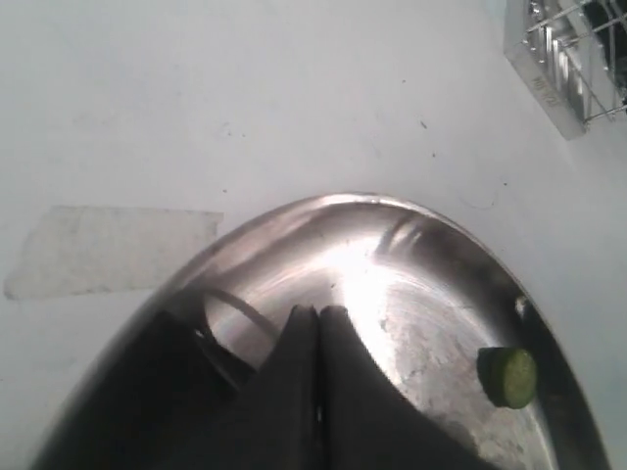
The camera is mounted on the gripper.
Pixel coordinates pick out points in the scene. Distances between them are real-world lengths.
Tell me the distance between point 294,236 and point 122,142. -> ~2 in
Please compare point 83,379 and point 182,132 and say which is nearer to the camera. -> Point 83,379
Which one is more distant from the lens: point 368,242 or point 294,236? -> Point 368,242
Can you tell how far point 122,142 is from the camera? -> ~5 in
